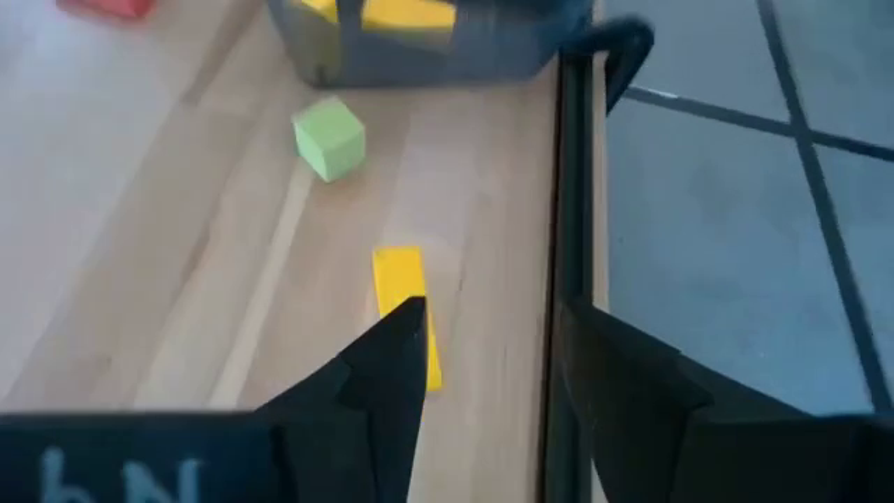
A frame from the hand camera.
tool tip to the small light green block at (x=330, y=133), distance please
Answer:
The fingertips are 18.1 cm from the small light green block at (x=330, y=133).
What is the remaining forward travel for the fingers to reach the yellow block at (x=398, y=274)?
Answer:
12.5 cm forward.
which way to nudge the arm for the yellow block at (x=398, y=274), left or right
Answer:
Left for the yellow block at (x=398, y=274).
